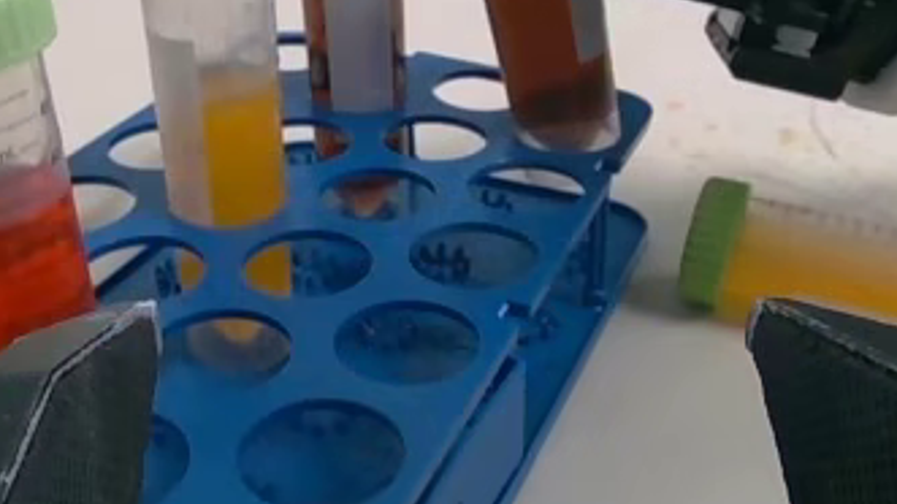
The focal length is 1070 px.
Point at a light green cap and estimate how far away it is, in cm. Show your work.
Location: (719, 215)
Edges: (689, 304), (731, 178)
Apparent size = √((731 − 689)² + (304 − 178)²) = 133 px
Real size ≈ 3.5 cm
Depth = focal length × real size / apparent size = 1070 × 3.5 / 133 = 28.2 cm
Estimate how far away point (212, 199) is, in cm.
23.9
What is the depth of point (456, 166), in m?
0.263
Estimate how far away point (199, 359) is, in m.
0.212
